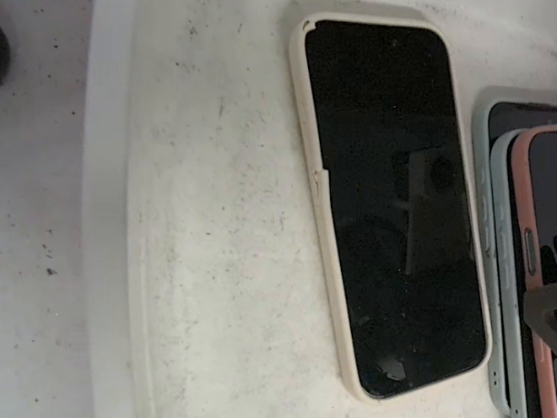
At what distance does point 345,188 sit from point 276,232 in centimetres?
3.3

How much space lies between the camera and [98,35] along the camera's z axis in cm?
15.4

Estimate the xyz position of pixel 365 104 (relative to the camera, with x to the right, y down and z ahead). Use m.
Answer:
(0.038, -0.041, 0.251)

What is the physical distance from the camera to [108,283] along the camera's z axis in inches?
5.77

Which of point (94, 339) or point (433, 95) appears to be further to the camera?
point (433, 95)

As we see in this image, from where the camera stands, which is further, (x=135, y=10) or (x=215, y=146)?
(x=215, y=146)

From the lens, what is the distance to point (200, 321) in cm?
23.0

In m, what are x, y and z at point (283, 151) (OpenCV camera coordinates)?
(0.004, -0.021, 0.249)

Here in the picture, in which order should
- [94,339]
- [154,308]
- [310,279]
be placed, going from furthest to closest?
[310,279] → [154,308] → [94,339]

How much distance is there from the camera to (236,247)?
0.238 m

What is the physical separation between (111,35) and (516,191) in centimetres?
18.2

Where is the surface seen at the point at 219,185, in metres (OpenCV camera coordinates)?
(-0.020, -0.007, 0.239)

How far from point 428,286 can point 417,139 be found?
0.202ft

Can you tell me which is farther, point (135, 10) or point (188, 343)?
point (188, 343)

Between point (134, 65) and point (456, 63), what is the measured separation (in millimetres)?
172

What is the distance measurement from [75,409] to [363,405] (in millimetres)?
106

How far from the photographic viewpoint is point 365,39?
0.255 m

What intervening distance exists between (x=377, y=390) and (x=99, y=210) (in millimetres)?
135

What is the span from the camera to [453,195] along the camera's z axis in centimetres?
25.9

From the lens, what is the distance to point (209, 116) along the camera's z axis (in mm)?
240

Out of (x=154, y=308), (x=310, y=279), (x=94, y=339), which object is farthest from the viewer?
(x=310, y=279)

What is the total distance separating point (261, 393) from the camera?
232 millimetres

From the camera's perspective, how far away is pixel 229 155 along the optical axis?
242 mm
